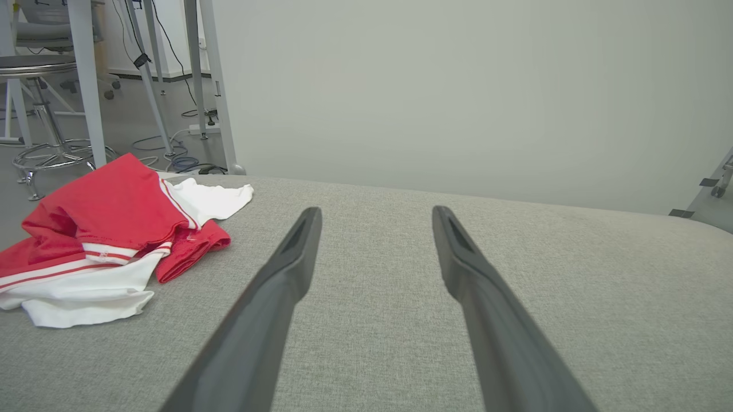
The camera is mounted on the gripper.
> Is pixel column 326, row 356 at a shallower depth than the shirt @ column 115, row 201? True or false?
True
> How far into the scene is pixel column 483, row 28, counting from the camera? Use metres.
About 0.534 metres
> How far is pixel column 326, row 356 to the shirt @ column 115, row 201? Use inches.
About 10.6 inches
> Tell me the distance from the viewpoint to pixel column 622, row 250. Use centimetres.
About 37.3 centimetres
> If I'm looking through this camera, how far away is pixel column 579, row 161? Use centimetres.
About 64.3 centimetres
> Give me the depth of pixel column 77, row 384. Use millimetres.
About 186 millimetres
